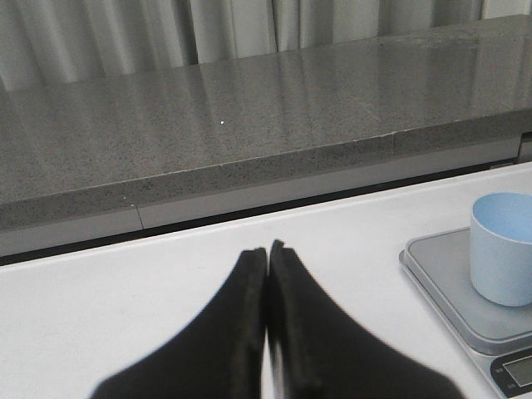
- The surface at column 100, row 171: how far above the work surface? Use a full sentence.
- Measured up from the work surface, the surface at column 100, row 171 is at 9.3 centimetres.
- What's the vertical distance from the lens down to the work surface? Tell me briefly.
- The camera is 34.0 centimetres above the work surface.
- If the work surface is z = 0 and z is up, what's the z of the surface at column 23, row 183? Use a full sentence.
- Measured up from the work surface, the surface at column 23, row 183 is at 9.3 centimetres.
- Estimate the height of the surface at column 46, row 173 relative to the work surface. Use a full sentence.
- Measured up from the work surface, the surface at column 46, row 173 is at 9.4 centimetres.
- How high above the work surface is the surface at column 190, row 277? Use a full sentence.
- Measured up from the work surface, the surface at column 190, row 277 is at 0.0 centimetres.
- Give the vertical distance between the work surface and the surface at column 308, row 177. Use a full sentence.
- Relative to the work surface, the height of the surface at column 308, row 177 is 4.6 centimetres.
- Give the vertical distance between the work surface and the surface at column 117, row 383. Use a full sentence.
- The surface at column 117, row 383 is 28.7 centimetres above the work surface.
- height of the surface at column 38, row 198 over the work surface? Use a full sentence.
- The surface at column 38, row 198 is 9.1 centimetres above the work surface.
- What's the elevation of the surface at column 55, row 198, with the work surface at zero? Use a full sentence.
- Relative to the work surface, the height of the surface at column 55, row 198 is 8.7 centimetres.
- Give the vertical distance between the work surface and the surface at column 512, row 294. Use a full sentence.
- The surface at column 512, row 294 is 5.7 centimetres above the work surface.
